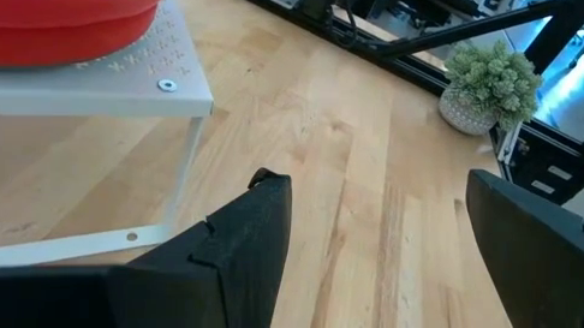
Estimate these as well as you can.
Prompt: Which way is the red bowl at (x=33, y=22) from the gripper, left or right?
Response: Left

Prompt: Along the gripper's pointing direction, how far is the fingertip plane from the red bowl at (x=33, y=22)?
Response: Around 4.6 cm

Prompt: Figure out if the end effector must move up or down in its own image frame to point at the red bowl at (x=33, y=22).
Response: Up

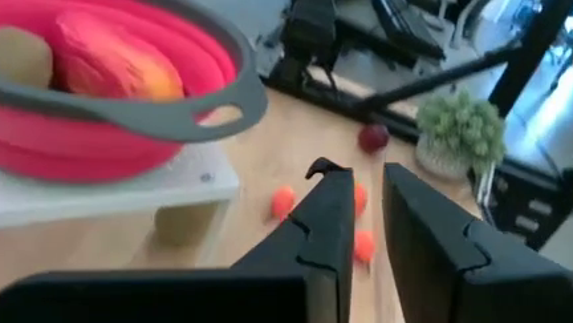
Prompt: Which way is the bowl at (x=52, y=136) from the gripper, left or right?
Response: Left

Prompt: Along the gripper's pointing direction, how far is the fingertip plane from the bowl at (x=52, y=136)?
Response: Around 9.2 cm

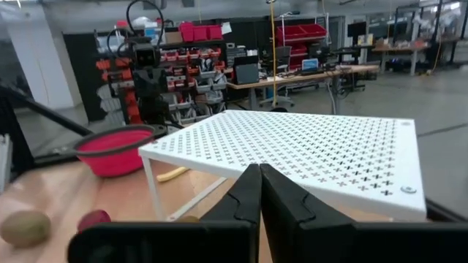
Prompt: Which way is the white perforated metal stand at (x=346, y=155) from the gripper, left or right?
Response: Right

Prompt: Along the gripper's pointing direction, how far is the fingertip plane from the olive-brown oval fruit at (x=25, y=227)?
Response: Around 18.2 cm

